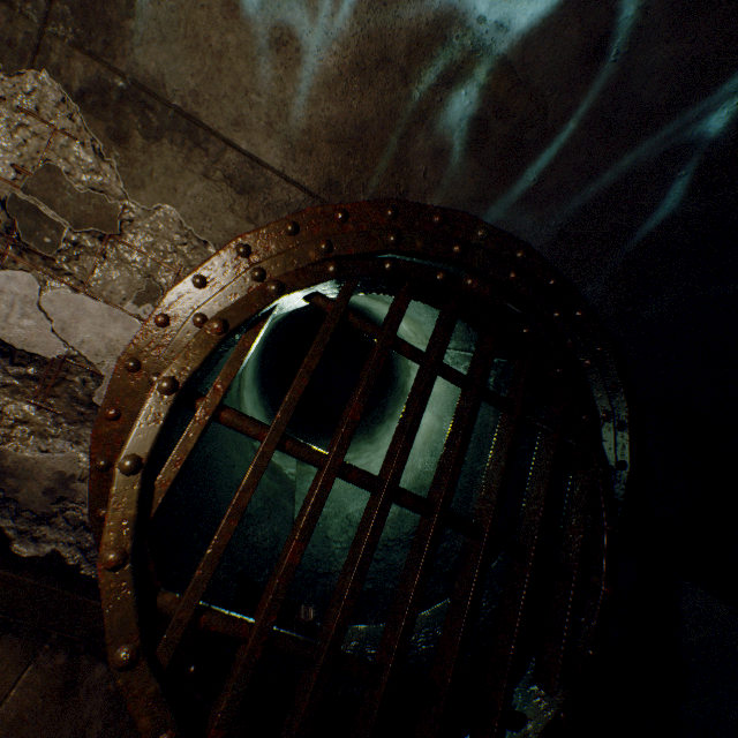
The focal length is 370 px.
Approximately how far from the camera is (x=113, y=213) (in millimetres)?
1876

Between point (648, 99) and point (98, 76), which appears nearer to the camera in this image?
point (648, 99)

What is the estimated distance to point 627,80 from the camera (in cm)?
160

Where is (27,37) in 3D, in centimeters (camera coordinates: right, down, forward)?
(-155, -150, 167)

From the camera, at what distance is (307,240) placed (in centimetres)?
185

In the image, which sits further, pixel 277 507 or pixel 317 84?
pixel 277 507

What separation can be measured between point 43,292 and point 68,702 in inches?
81.2

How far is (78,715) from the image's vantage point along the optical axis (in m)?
1.83

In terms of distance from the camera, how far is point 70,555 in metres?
2.09

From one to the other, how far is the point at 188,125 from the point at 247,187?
38 cm

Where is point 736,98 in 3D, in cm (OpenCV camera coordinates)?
(156, -115, 156)

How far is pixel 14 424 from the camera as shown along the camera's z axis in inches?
76.9

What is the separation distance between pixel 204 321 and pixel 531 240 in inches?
69.5

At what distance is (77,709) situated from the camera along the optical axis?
1838 millimetres

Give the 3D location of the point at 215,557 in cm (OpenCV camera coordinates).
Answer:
(-60, 74, 144)

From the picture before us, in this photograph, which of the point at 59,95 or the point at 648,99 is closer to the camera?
the point at 648,99

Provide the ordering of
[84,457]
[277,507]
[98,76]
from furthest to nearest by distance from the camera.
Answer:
1. [277,507]
2. [84,457]
3. [98,76]

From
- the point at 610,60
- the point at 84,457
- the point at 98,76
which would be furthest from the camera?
the point at 84,457

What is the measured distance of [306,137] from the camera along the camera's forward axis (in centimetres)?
185

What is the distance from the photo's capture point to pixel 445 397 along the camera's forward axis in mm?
4758

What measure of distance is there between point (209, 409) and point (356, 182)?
4.44 feet

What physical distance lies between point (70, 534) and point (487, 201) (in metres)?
2.94

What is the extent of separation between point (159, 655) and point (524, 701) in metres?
1.74
